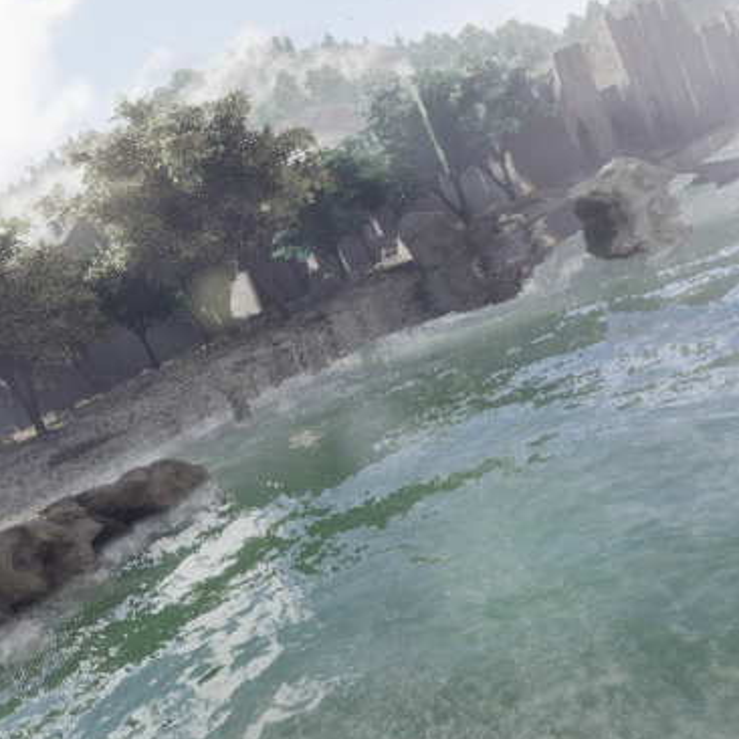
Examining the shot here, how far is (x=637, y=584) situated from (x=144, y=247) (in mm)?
26660

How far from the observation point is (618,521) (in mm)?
8502

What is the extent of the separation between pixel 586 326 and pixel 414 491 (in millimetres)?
8832

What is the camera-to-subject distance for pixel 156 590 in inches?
416

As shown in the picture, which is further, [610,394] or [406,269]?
[406,269]

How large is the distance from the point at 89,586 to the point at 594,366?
10.9m

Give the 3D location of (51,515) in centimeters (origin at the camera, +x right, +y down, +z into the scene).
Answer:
(-509, 233, 977)

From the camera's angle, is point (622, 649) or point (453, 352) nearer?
point (622, 649)

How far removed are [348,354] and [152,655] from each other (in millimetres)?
15223

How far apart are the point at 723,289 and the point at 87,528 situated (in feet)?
51.5

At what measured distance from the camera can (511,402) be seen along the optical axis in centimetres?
1432

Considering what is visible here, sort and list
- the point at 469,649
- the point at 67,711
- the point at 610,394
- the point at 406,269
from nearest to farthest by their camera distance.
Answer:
the point at 469,649 → the point at 67,711 → the point at 610,394 → the point at 406,269

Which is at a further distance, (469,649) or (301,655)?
(301,655)

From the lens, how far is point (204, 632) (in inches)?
360

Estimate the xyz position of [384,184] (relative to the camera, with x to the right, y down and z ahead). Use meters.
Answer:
(0.74, -11.80, 41.42)

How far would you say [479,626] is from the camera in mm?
7202

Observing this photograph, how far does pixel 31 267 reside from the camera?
22.7 m

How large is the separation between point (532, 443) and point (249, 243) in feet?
66.7

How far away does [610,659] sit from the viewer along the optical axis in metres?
6.32

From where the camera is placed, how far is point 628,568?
755 centimetres

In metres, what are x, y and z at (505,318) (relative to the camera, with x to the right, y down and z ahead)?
(4.49, -1.78, 22.78)

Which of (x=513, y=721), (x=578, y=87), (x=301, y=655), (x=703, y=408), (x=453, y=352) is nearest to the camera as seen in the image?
(x=513, y=721)

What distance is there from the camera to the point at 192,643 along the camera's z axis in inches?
354
